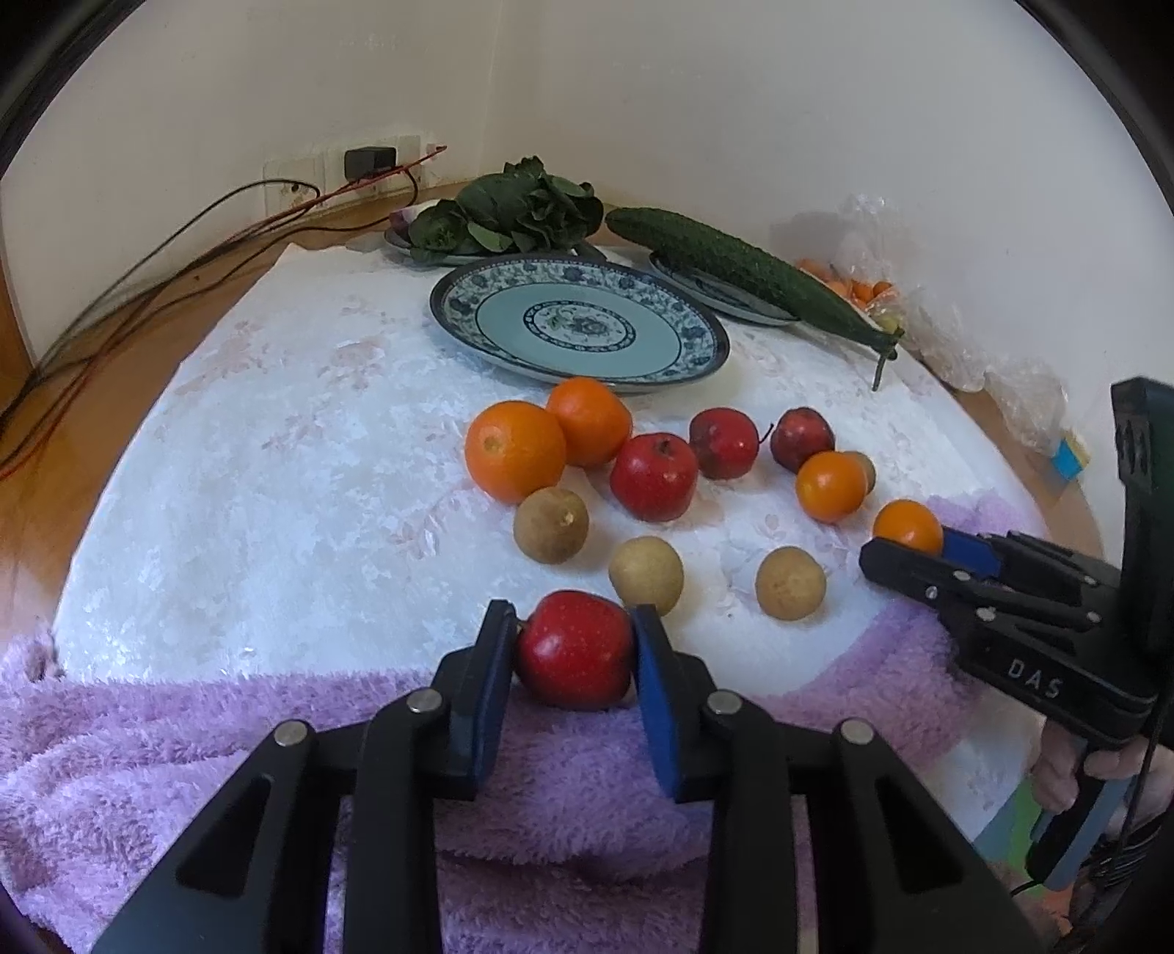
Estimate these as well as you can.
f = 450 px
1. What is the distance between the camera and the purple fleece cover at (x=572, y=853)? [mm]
The camera is 75mm from the purple fleece cover at (x=572, y=853).
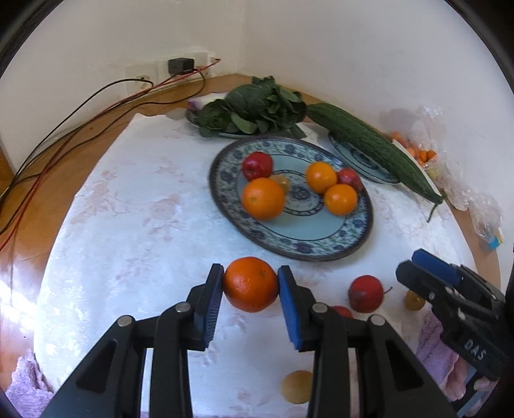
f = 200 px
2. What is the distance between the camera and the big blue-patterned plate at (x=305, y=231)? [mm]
The camera is 172mm from the big blue-patterned plate at (x=305, y=231).
